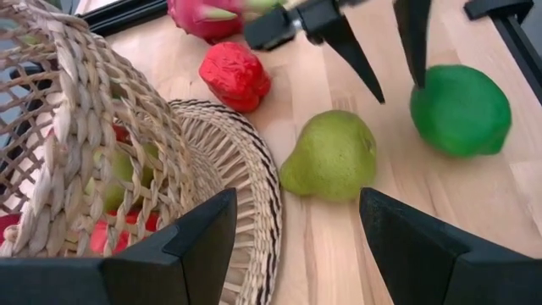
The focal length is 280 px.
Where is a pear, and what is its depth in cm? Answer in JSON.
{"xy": [329, 157], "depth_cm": 21.8}
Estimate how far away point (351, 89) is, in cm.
32.0
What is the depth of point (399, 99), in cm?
29.5
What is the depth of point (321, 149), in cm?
22.6
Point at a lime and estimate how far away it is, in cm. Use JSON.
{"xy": [461, 110], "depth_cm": 21.2}
